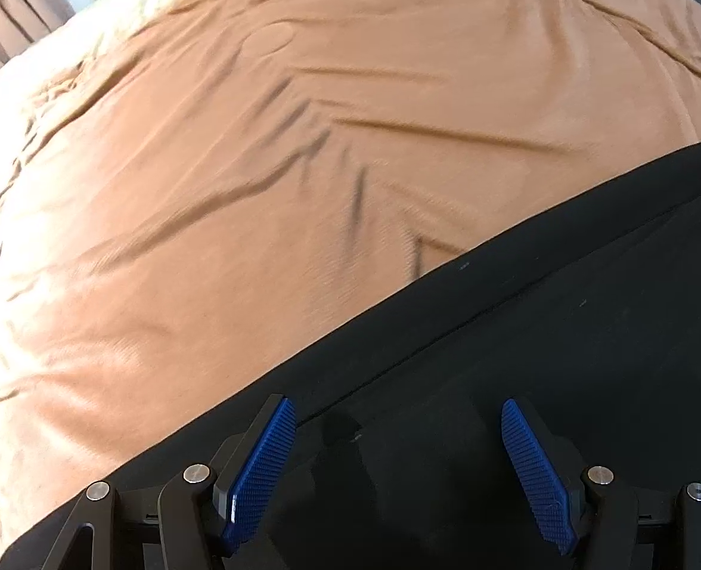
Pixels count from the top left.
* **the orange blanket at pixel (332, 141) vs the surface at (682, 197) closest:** The surface at (682, 197)
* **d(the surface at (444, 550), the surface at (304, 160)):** 20.6 centimeters
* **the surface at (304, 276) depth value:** 17.1 centimeters
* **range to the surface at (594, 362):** 11.1 centimeters
